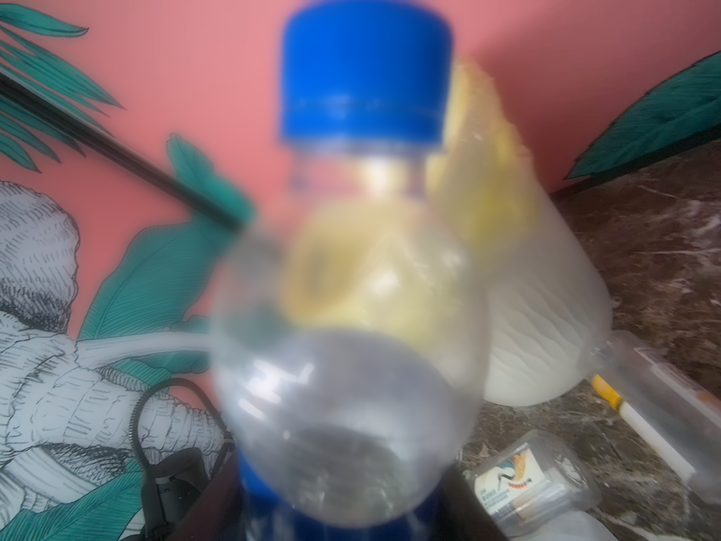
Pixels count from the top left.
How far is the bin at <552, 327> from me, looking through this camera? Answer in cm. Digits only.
29.1
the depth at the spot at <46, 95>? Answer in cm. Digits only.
61.3
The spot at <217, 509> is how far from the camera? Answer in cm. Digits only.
6.2
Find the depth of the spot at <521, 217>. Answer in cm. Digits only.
21.7
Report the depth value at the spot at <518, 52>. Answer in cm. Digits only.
38.6
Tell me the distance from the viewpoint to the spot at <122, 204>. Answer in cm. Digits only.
67.4
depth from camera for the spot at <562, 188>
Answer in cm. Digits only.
51.3
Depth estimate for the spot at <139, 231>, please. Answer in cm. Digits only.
68.2
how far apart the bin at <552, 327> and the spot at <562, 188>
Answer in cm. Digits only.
31.4
